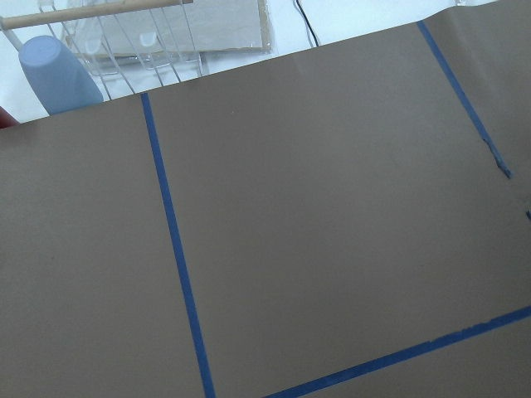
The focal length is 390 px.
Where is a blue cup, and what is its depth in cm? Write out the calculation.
Location: (60, 80)
Edges: (34, 91), (79, 62)
Size in the image = sqrt((79 - 34)**2 + (91 - 62)**2) = 54 px
Real size ~ 6.7 cm
Distance from the camera = focal length * real size / size in the image = 390 * 6.7 / 54 = 48.4 cm
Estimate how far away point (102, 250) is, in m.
0.444
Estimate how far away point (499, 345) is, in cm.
40.5
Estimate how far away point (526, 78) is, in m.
0.519
